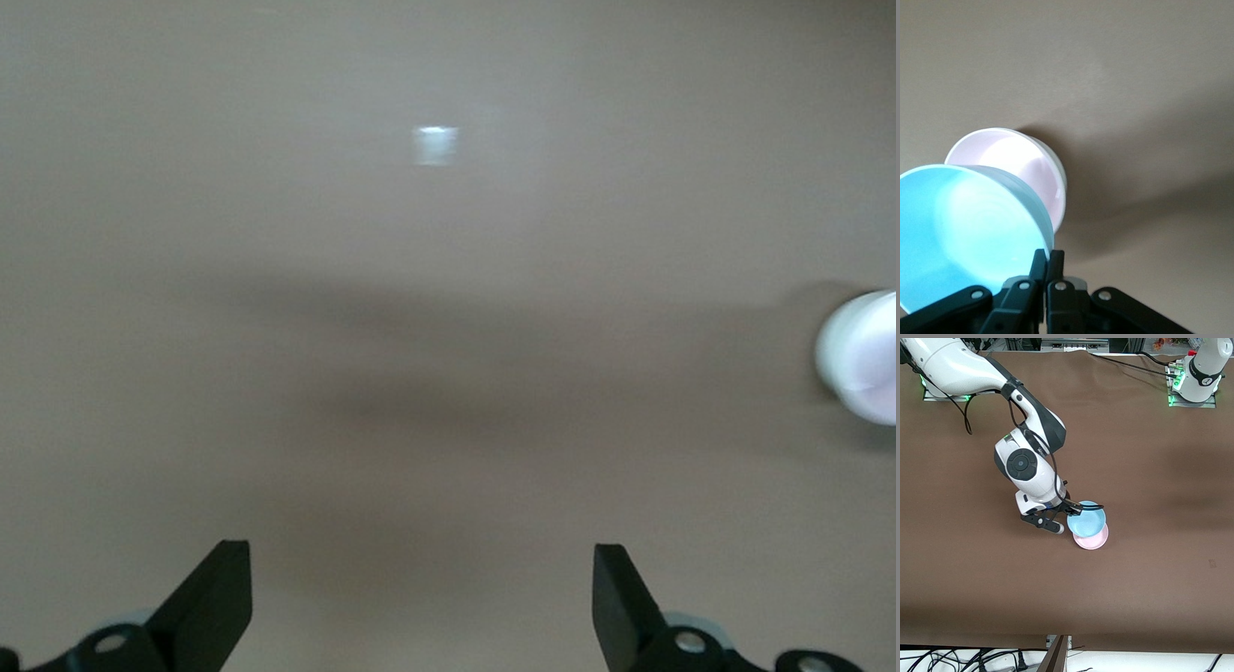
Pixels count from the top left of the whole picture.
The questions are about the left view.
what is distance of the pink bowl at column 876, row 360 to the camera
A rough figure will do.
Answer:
0.50 meters
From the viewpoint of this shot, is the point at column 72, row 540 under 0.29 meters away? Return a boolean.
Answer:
false
